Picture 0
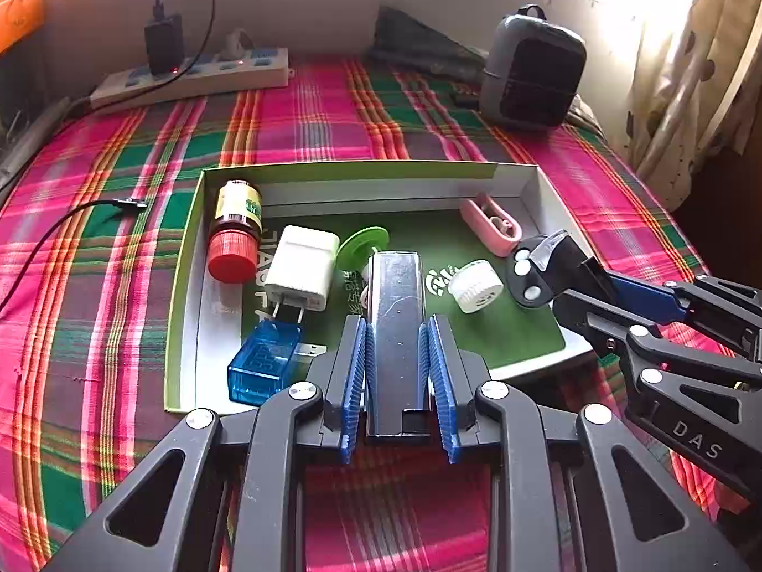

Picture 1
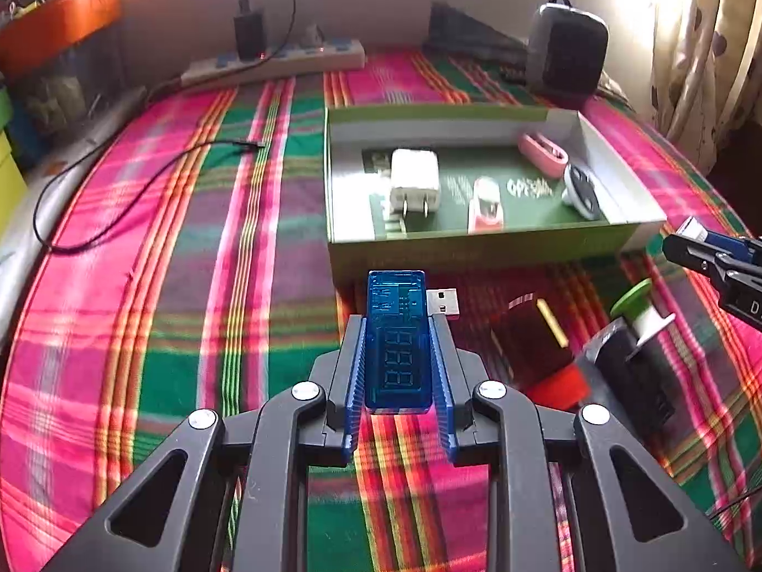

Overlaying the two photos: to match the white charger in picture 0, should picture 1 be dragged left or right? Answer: Left
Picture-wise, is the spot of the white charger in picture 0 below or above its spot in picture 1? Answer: Below
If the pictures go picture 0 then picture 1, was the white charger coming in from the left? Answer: Yes
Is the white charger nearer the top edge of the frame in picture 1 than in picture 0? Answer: Yes
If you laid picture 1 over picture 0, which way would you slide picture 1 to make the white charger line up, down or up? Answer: Down
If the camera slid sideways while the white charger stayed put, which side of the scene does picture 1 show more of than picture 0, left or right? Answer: Left
